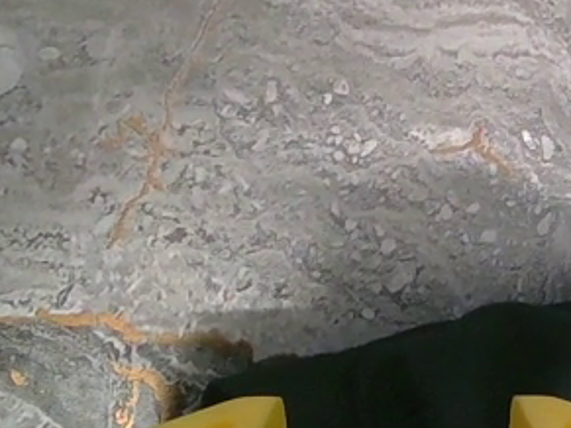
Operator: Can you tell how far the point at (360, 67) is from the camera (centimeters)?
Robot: Looks like 14.0cm.
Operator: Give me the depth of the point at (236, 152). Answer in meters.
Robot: The depth is 0.133m.
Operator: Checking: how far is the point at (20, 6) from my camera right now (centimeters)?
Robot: The camera is 11.6cm from the point at (20, 6).
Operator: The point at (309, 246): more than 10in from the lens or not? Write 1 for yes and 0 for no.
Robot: 0
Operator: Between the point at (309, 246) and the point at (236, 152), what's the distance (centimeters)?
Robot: About 2.2cm apart.
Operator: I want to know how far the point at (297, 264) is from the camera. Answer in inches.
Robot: Close to 5.6in.
